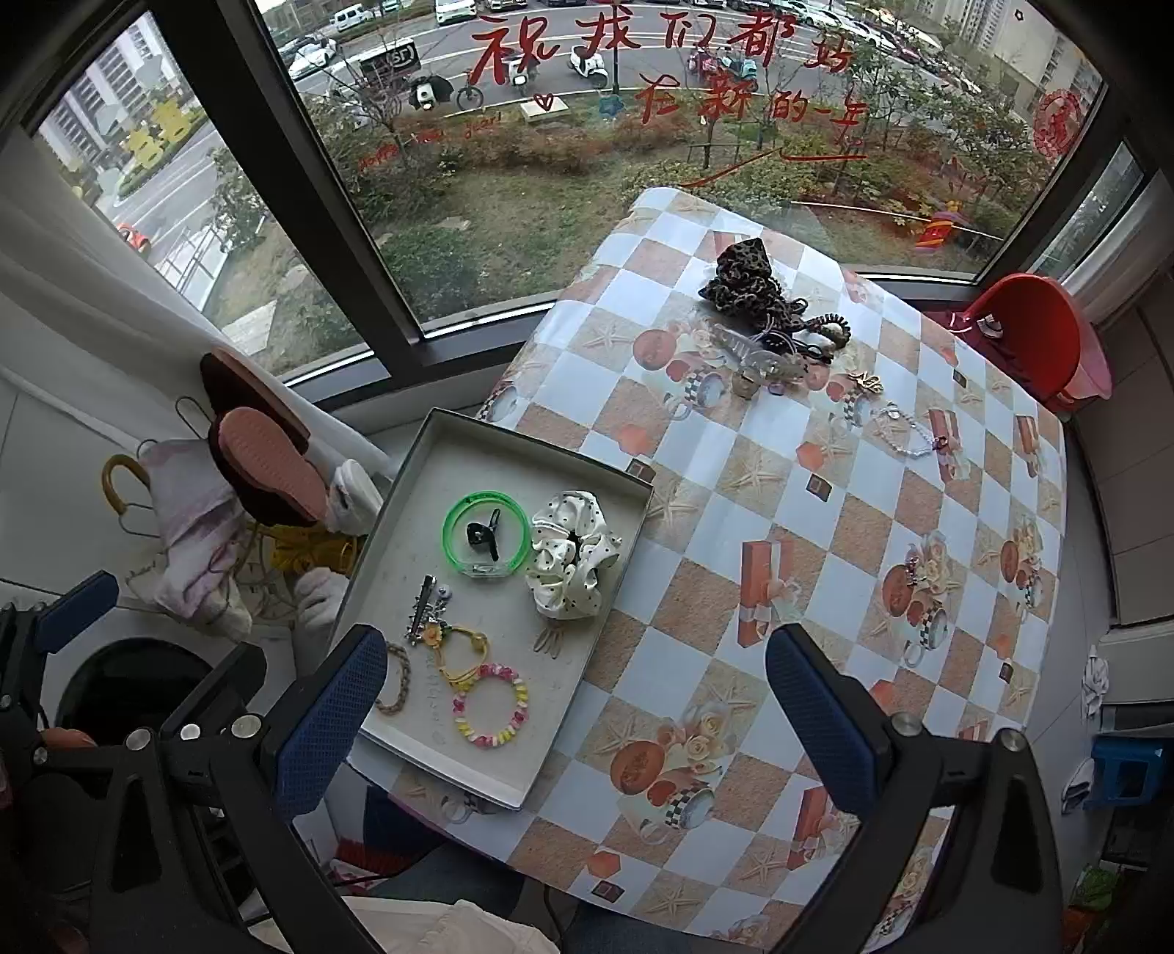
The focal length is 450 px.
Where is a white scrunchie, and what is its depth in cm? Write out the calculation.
Pixel: (560, 574)
Edges: (568, 618), (579, 491)
Apparent size = sqrt((579 - 568)^2 + (618 - 491)^2) = 127 px
Real size ≈ 10.4 cm
Depth = focal length * real size / apparent size = 450 * 10.4 / 127 = 36.9 cm
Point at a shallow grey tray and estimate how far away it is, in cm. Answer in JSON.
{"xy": [458, 455], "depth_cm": 41.2}
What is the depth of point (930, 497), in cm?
38.2
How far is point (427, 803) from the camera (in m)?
0.331
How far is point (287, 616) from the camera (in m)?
0.886
